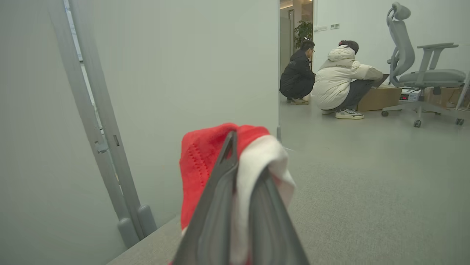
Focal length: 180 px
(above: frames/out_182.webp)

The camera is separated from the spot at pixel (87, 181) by 46.4 cm.
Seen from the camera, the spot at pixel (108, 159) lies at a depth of 49.5 cm.
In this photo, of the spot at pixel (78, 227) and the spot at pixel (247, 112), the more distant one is the spot at pixel (247, 112).
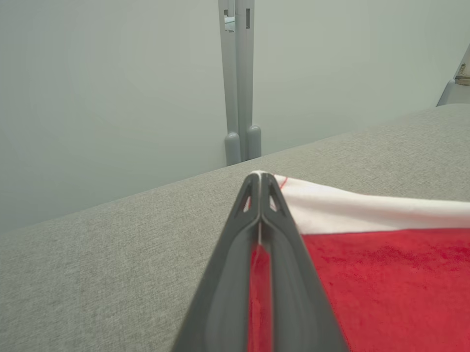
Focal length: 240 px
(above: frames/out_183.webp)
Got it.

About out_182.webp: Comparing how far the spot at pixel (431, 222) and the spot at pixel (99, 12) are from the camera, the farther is the spot at pixel (99, 12).
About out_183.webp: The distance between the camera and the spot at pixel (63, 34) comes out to 35.3 cm.
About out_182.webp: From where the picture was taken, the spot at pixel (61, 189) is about 42.2 cm away.
